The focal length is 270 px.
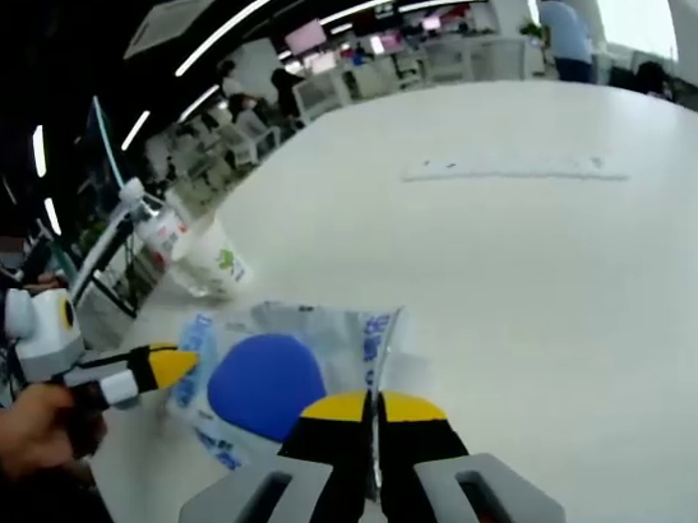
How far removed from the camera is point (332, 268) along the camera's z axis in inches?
10.10

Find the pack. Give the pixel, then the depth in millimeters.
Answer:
(345,338), 168 millimeters

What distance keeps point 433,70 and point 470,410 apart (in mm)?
2944

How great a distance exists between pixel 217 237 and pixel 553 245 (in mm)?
312

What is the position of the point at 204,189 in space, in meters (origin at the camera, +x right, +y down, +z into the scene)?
(-2.304, -1.154, 3.759)

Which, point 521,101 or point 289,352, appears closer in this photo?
point 289,352

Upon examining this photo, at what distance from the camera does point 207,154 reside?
399.0 cm

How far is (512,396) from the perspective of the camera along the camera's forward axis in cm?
11.8

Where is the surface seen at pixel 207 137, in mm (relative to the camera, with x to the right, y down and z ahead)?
(-2554, -2219, 3975)

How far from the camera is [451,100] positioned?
534 millimetres

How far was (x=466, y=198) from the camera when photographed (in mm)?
253

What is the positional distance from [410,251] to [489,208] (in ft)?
0.297

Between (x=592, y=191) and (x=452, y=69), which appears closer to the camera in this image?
(x=592, y=191)

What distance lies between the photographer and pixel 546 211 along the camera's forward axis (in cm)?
19.8

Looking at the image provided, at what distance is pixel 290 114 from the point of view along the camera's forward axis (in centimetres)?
236.4

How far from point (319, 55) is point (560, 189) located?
11.454 feet

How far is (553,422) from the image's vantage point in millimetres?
95

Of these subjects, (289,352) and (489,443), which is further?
(289,352)
